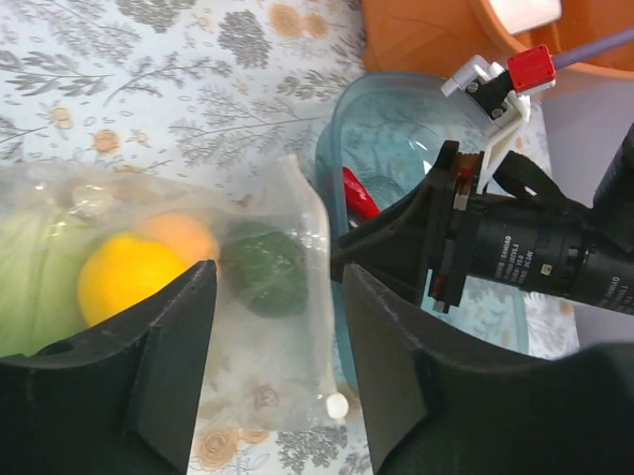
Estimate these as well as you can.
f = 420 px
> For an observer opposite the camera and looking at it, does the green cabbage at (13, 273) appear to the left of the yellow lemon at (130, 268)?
No.
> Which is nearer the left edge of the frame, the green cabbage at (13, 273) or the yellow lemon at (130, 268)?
The green cabbage.
